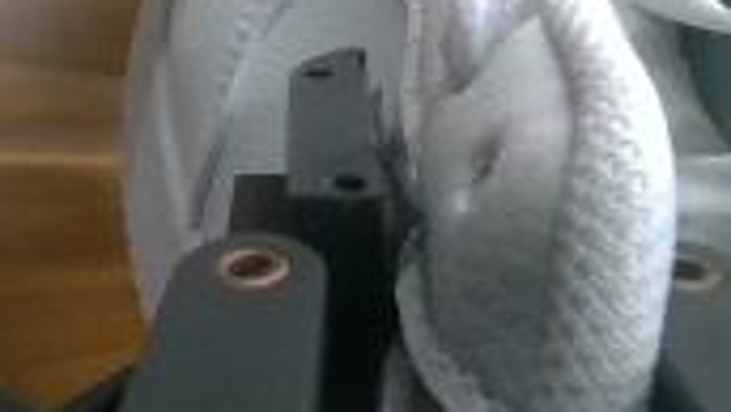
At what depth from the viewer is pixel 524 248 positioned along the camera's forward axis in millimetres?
80

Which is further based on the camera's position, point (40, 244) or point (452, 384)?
point (40, 244)

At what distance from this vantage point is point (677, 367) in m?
0.069

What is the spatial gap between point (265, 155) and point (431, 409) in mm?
62

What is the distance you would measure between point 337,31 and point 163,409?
83 mm

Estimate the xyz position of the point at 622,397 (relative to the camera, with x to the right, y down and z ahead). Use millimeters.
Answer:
(19, 14, 71)

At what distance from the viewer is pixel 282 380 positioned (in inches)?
2.57

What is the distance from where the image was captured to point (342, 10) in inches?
5.39

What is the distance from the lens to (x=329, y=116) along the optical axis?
99mm

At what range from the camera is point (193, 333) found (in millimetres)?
70

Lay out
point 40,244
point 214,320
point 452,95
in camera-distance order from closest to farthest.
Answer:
1. point 214,320
2. point 452,95
3. point 40,244

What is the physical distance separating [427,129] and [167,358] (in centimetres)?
4.1

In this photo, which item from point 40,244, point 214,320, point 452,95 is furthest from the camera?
point 40,244

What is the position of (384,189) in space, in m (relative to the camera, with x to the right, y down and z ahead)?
(0.002, -0.002, 0.087)

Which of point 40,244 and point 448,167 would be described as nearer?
point 448,167

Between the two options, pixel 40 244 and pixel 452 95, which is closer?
pixel 452 95

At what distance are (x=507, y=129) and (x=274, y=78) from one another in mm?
61

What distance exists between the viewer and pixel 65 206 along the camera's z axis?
49.8 cm

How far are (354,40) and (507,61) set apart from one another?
0.041m

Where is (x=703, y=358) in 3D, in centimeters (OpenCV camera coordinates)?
(2.5, 1.1, 6.9)

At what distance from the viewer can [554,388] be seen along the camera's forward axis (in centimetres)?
7.3

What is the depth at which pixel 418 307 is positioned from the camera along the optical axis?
0.088 meters
